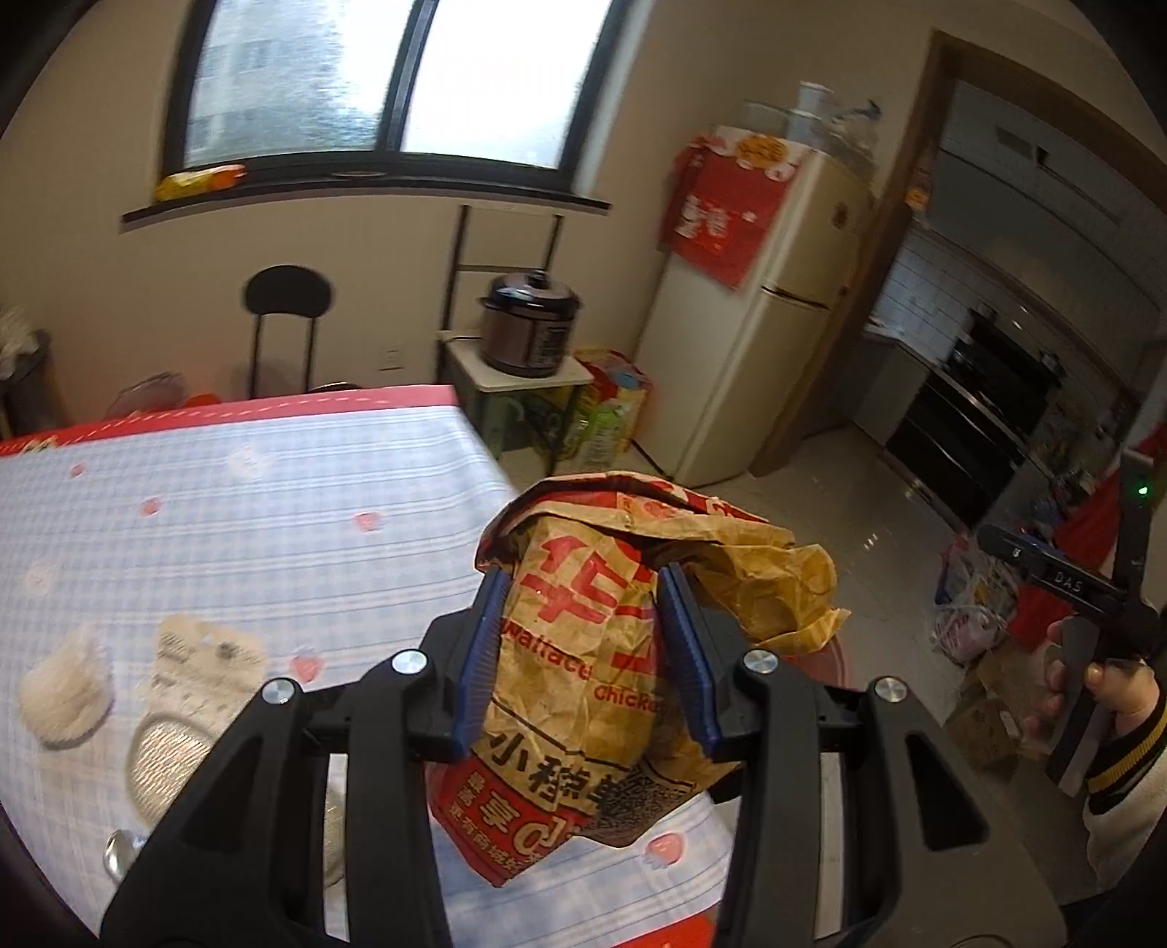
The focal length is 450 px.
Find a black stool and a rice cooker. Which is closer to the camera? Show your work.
Black stool: pixel (297, 291), depth ≈ 78.3 cm
Rice cooker: pixel (529, 311), depth ≈ 114.0 cm
Compare the depths: 78.3 < 114.0
Answer: black stool
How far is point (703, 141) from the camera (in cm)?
127.7
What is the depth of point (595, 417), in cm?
159.3
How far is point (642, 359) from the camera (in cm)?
180.0
